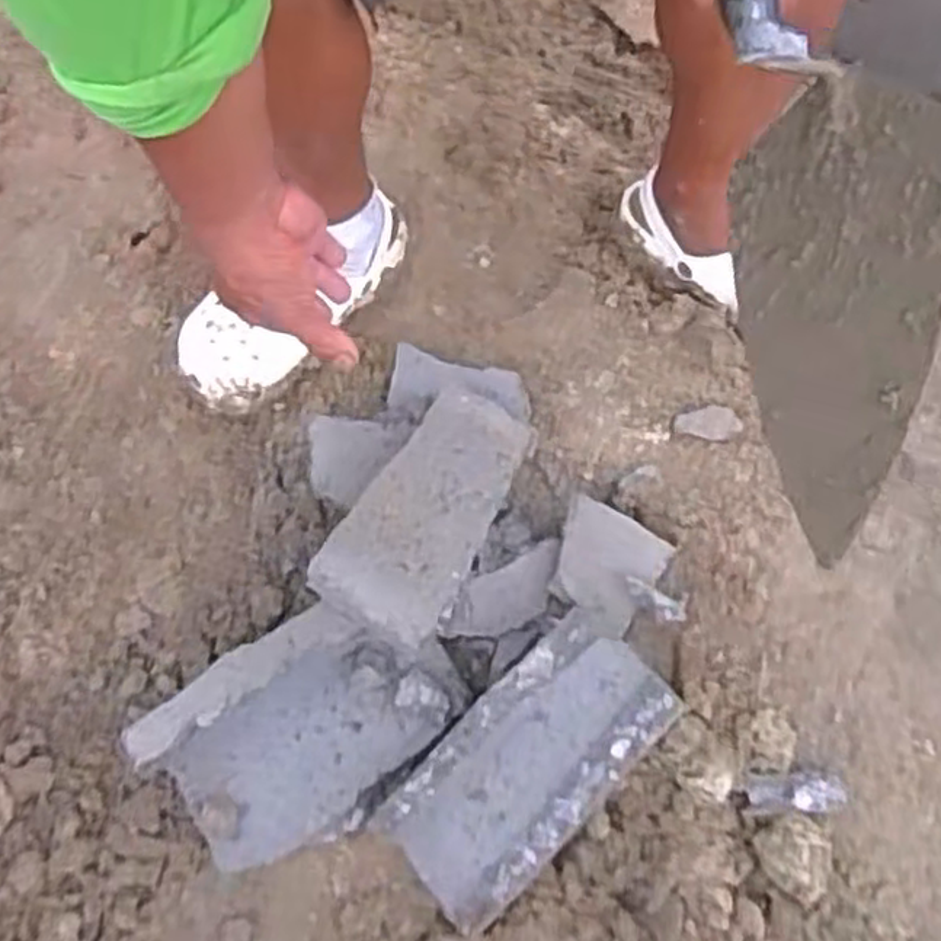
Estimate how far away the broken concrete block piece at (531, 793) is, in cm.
64.8
